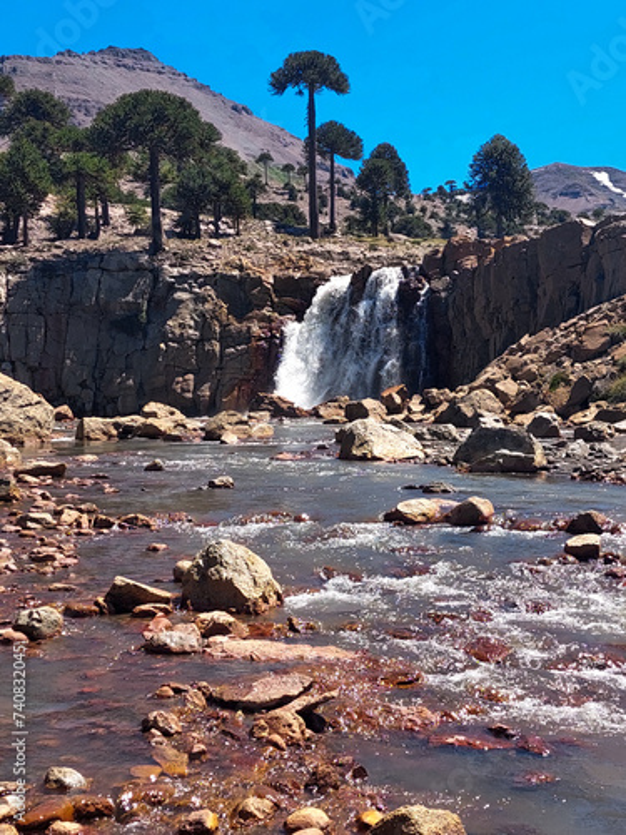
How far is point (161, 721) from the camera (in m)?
6.090
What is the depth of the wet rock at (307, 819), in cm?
484.0
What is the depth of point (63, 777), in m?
5.215
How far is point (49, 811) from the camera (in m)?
4.859
